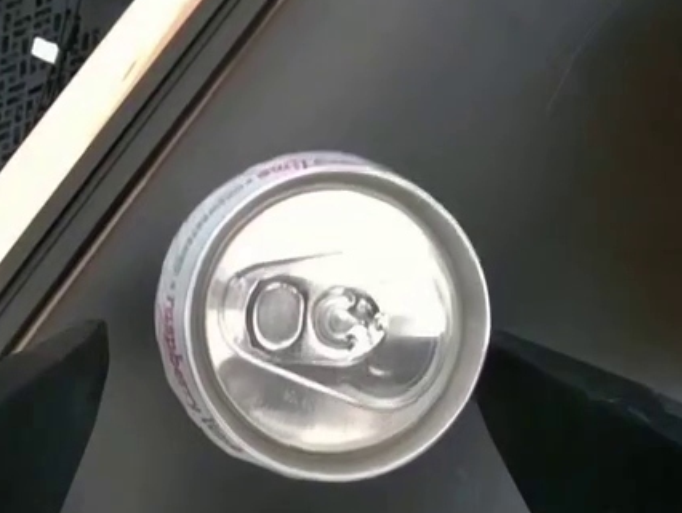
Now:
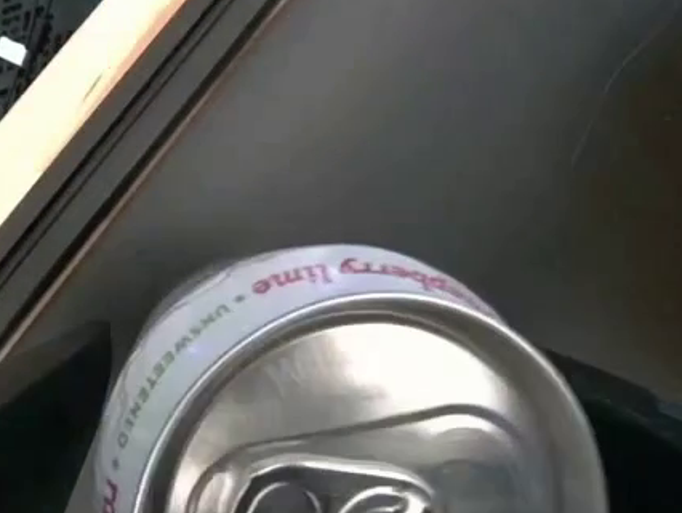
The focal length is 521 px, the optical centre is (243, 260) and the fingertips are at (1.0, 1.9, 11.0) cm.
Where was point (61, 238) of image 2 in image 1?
[107, 195]
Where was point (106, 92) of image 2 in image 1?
[141, 73]
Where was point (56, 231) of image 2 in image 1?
[98, 195]
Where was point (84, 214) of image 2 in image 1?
[123, 176]
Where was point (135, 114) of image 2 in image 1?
[165, 91]
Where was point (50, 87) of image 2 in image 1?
[93, 71]
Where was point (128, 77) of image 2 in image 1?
[159, 61]
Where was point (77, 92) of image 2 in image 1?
[118, 74]
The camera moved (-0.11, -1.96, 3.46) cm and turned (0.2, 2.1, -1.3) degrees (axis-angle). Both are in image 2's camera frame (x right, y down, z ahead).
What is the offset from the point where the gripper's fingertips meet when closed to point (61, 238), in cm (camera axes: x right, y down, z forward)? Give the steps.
In image 1: (107, 195)
Lens distortion: small
With the camera's turn undone = (107, 195) rotated by (-0.2, -2.1, 1.3) degrees = (88, 193)
Shift in y = 193 - 238 = -45 px
Pixels from centre = 193 - 260 = -67 px
Depth = (focal length * move down - pixels from centre * move ahead) / shift = (521 * (-1.96) - (-67) * 3.46) / (-45) = (-1021.16 - (-231.82)) / (-45) = -789.34 / (-45) = 17.5 cm
Right of the camera = (x - centre x) * depth / focal length = (61 - 243) * 17.5 / 521 = -6.1 cm
Down from the camera = (y - centre y) * depth / focal length = (238 - 260) * 17.5 / 521 = -0.7 cm
From the fingertips = (right, down, depth) - fingertips = (-6.1, -0.7, 17.5) - (1.0, 1.9, 11.0) = (-7.1, -2.6, 6.5) cm
Between the fingers? no
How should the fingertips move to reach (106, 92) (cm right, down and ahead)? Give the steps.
In image 1: (141, 73)
Lens distortion: small
With the camera's turn undone = (141, 73) rotated by (-0.2, -2.1, 1.3) degrees = (125, 71)
Shift in y = 71 - 92 = -21 px
Pixels from centre = 71 - 260 = -189 px
Depth = (focal length * move down - pixels from centre * move ahead) / shift = (521 * (-1.96) - (-189) * 3.46) / (-21) = (-1021.16 - (-653.94)) / (-21) = -367.22 / (-21) = 17.5 cm
Right of the camera = (x - centre x) * depth / focal length = (106 - 243) * 17.5 / 521 = -4.6 cm
Down from the camera = (y - centre y) * depth / focal length = (92 - 260) * 17.5 / 521 = -5.6 cm
From the fingertips = (right, down, depth) - fingertips = (-4.6, -5.6, 17.5) - (1.0, 1.9, 11.0) = (-5.6, -7.5, 6.5) cm
Between the fingers? no
